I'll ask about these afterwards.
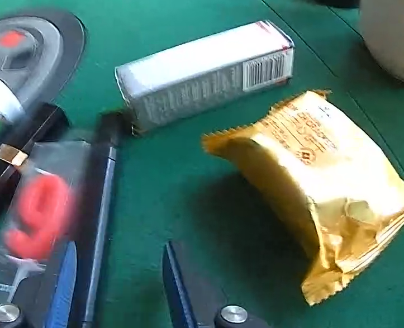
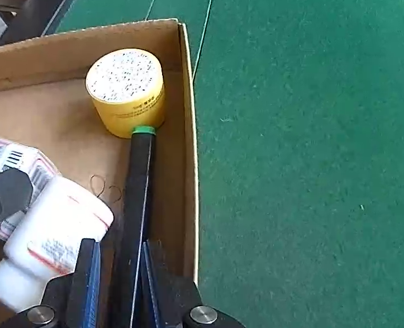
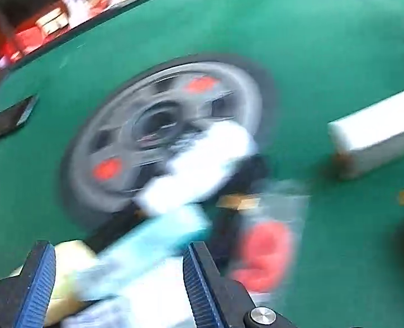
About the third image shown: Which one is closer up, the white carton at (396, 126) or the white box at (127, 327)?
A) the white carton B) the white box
B) the white box
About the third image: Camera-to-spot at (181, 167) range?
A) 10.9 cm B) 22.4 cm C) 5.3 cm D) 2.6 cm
B) 22.4 cm
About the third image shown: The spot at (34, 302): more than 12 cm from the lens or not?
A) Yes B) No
B) No
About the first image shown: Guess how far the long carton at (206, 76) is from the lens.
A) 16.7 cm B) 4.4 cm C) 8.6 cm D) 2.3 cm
A) 16.7 cm
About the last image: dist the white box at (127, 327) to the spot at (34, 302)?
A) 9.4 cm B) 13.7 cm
A) 9.4 cm
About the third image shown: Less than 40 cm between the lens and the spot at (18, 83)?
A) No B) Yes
A) No
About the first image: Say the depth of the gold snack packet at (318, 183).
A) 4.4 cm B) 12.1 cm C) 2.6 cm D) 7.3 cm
B) 12.1 cm
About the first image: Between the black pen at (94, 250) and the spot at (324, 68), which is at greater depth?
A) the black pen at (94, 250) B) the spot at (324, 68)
B) the spot at (324, 68)
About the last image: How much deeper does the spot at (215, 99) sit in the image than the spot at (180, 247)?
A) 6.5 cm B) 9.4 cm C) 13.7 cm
C) 13.7 cm
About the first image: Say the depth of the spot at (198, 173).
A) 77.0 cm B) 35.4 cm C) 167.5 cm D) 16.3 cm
D) 16.3 cm
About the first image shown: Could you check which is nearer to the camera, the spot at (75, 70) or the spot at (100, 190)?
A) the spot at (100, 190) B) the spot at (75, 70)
A) the spot at (100, 190)
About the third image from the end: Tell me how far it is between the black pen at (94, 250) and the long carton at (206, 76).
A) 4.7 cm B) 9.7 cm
B) 9.7 cm
